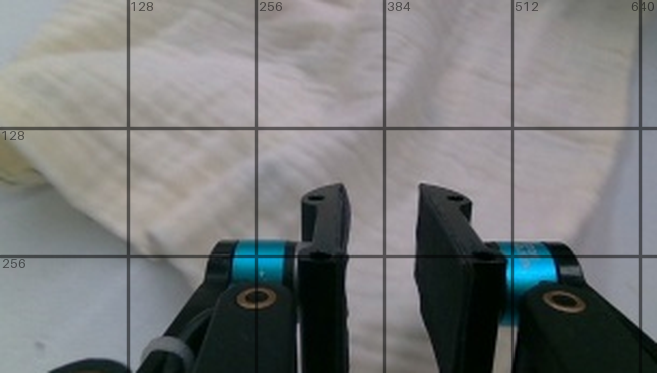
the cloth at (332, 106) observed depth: 191 millimetres
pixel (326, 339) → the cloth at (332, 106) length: 127 millimetres
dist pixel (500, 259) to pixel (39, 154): 147 millimetres
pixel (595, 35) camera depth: 243 millimetres
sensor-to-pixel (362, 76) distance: 201 millimetres
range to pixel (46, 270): 161 millimetres
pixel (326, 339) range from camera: 78 millimetres
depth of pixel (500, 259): 74 millimetres
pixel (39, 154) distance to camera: 154 millimetres
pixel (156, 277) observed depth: 159 millimetres
